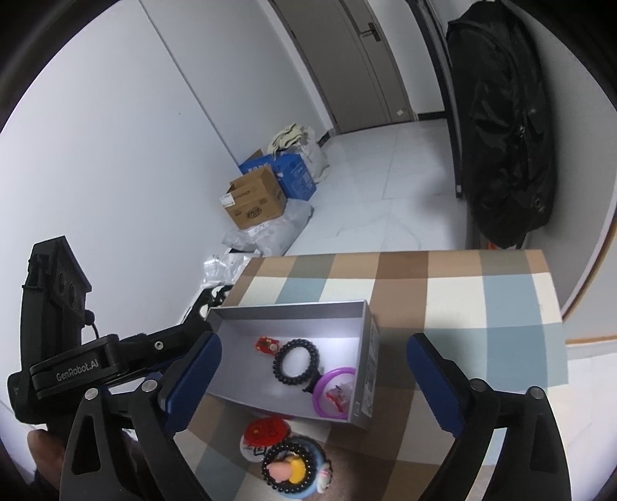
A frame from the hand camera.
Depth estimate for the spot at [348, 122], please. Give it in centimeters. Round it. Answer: Roughly 209 centimeters.
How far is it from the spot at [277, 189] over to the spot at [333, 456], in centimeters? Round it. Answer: Roughly 115 centimeters.
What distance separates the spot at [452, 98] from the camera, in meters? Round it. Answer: Roughly 0.61 meters.
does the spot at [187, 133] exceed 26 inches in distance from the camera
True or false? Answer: True.
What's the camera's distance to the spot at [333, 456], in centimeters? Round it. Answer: Roughly 15 centimeters.
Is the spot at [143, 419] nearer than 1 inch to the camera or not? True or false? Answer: False.
